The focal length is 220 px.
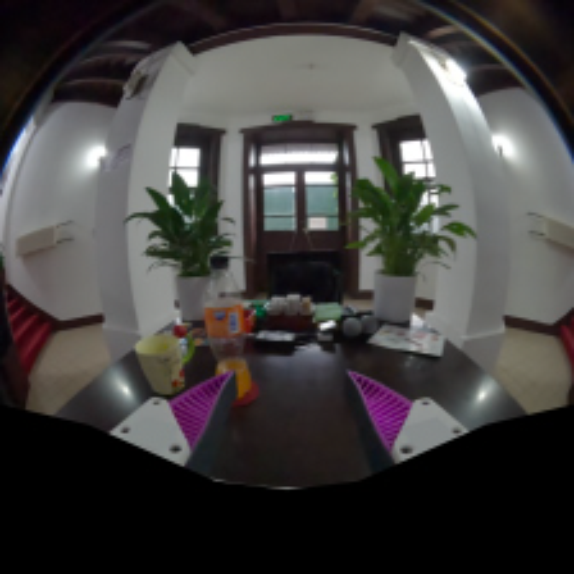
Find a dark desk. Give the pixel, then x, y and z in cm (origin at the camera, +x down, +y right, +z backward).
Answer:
(308,431), at (20.8, 2.9, -26.9)

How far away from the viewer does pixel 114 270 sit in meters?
1.12

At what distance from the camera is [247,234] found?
3418 mm

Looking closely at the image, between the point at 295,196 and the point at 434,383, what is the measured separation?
12.071 feet

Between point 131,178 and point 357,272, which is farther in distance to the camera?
point 357,272

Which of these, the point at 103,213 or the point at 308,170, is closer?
the point at 103,213

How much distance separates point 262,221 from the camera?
372.2cm

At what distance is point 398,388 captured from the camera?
0.34 m

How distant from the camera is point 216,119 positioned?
2.88m

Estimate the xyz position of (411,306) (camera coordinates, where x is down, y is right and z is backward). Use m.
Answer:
(0.068, 0.407, -0.662)

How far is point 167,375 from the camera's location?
0.33 m

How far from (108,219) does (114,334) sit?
79.7 cm

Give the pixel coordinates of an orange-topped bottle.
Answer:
[226, 321]

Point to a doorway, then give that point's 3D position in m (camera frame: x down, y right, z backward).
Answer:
[301,201], at (-1.429, 0.214, -3.599)

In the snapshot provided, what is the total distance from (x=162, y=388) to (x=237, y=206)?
3398 mm

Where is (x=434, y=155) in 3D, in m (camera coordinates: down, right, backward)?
(-0.899, 1.003, -1.077)

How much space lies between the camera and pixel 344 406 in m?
0.32

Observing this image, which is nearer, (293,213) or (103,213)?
(103,213)

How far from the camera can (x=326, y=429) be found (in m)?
0.27

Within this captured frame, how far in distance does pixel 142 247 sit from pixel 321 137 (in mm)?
3415
